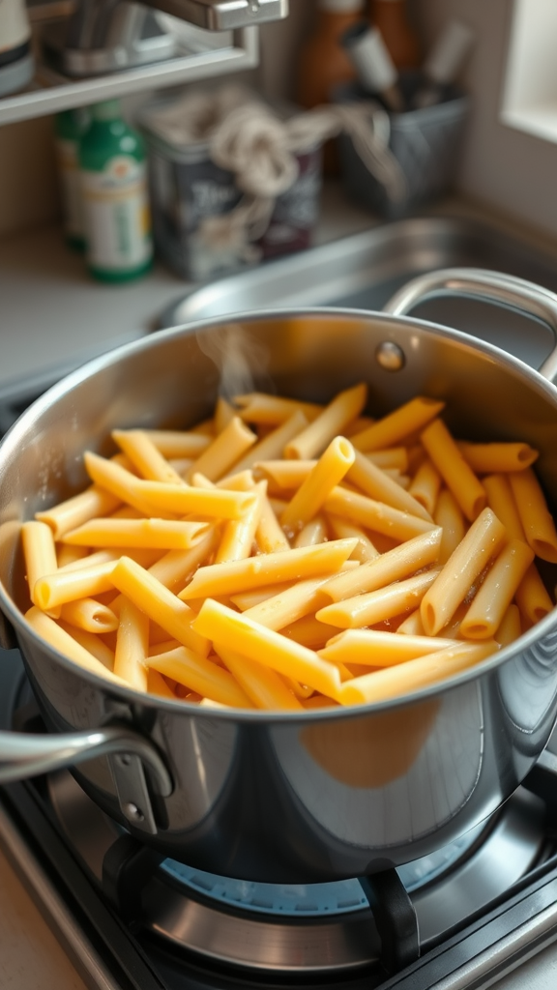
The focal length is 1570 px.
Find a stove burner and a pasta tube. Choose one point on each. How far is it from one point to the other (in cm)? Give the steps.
Stove burner: at (314, 906), depth ≈ 54.7 cm
Pasta tube: at (269, 569), depth ≈ 56.3 cm
Gap in the image plane ≈ 11.8 cm
Depth gap = 56.3 - 54.7 = 1.6 cm
Total distance = √(gap in the image plane² + depth gap²) = √(11.8² + 1.6²) = 11.9 cm
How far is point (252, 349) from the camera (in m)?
0.644
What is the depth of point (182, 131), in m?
0.764
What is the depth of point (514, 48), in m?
0.788
